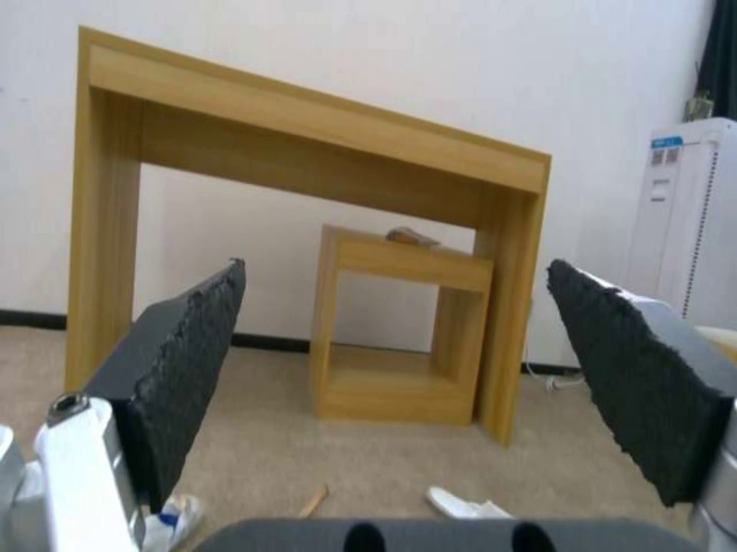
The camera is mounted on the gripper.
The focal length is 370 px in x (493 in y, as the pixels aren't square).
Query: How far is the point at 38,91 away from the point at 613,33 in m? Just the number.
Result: 2.63
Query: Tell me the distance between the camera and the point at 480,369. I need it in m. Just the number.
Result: 1.44
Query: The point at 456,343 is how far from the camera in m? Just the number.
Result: 1.49
